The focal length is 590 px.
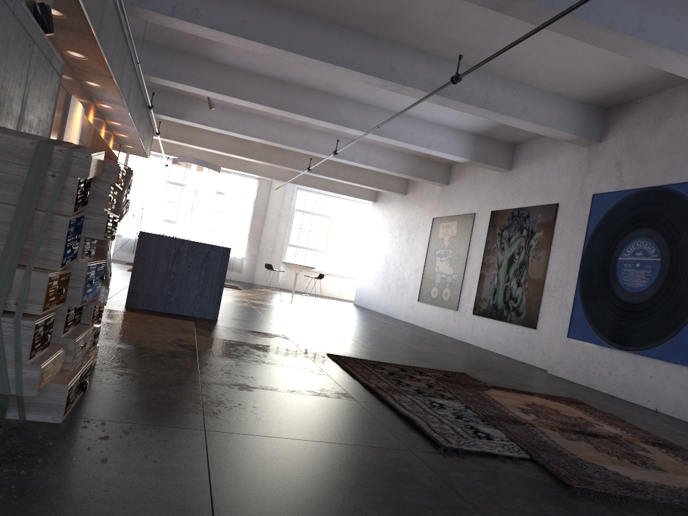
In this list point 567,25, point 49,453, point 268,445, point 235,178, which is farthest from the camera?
point 235,178

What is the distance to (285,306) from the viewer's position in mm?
12883

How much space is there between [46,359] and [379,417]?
2.09 meters

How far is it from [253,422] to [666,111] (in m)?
6.79

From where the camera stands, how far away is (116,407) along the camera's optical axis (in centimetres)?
304

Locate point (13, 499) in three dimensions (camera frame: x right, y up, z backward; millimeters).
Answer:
(-1106, -711, -1852)

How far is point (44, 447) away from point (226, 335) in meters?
4.17

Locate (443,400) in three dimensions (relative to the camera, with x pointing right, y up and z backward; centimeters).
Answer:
(60, -105, -481)

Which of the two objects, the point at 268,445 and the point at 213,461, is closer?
the point at 213,461

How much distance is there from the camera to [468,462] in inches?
127

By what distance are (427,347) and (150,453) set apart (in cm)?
726

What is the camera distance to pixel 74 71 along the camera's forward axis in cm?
721

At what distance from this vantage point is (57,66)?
461 cm

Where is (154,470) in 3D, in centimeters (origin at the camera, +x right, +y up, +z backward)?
(-83, -77, -230)

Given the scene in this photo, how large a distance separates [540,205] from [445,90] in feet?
10.8

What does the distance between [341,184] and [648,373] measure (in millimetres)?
13701

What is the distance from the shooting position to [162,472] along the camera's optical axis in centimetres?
229

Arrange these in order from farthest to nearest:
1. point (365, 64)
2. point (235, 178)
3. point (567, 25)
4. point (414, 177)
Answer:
point (235, 178)
point (414, 177)
point (365, 64)
point (567, 25)

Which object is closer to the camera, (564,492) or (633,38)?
(564,492)

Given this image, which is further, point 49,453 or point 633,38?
point 633,38

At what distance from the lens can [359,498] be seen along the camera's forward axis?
2396mm

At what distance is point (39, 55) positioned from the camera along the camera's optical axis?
4.10 metres

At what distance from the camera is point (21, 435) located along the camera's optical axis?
240cm
